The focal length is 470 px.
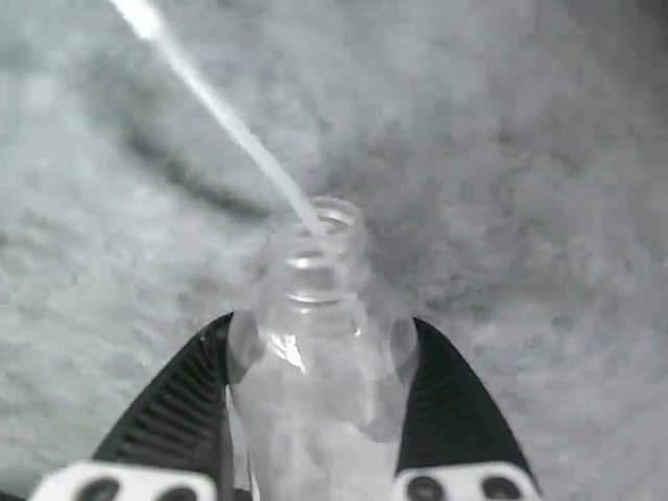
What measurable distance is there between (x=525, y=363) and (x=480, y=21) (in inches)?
3.80

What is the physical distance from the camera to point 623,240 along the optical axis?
117 mm

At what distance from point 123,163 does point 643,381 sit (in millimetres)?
157

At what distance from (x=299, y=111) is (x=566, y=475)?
0.16 meters

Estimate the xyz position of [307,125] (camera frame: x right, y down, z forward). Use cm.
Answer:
(-0.8, -2.8, 10.4)

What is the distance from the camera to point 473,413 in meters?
0.09

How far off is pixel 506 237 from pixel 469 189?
0.056 ft

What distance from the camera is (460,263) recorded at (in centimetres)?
12.2

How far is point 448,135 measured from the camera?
0.10m

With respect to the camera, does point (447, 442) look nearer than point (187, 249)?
Yes

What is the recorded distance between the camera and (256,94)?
0.330 ft

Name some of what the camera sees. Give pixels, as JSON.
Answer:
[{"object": "clear bottle", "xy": [314, 365]}]

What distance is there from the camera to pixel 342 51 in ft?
0.31

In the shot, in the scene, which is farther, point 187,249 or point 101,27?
point 187,249

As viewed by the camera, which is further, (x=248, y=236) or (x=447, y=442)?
(x=248, y=236)

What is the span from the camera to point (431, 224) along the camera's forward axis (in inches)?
4.59

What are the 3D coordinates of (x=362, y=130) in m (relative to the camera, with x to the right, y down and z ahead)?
(0.004, -0.027, 0.104)

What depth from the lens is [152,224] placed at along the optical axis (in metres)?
0.12
